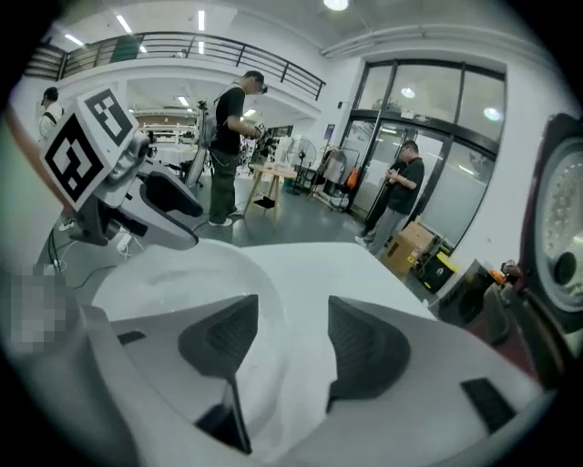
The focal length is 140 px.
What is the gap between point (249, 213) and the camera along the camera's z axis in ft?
6.850

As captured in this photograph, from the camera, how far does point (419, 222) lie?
6.904 feet

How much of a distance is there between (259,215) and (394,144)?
3.202m

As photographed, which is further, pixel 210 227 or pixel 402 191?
pixel 210 227

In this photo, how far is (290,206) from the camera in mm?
2853

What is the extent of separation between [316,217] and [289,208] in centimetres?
58.0

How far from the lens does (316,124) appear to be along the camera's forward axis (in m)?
3.722

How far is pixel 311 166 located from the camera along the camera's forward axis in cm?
392.2

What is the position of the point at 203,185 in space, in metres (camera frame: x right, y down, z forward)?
(-1.897, -0.961, 2.595)

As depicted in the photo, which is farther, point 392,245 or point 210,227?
point 392,245

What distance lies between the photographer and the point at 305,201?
3.463 m

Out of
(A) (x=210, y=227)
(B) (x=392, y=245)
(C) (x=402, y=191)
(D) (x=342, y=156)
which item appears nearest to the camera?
(C) (x=402, y=191)

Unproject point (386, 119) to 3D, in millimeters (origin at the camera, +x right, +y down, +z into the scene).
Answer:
(2149, -2529, 2249)

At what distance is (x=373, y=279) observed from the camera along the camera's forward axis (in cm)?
31.4

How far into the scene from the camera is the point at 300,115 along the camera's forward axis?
384.3 cm

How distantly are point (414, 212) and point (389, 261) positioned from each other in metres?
1.222

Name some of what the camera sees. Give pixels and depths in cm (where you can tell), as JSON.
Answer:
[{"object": "tray", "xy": [181, 273]}, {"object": "worktop", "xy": [364, 264], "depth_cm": 35.8}]

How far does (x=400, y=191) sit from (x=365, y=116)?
2.839 metres
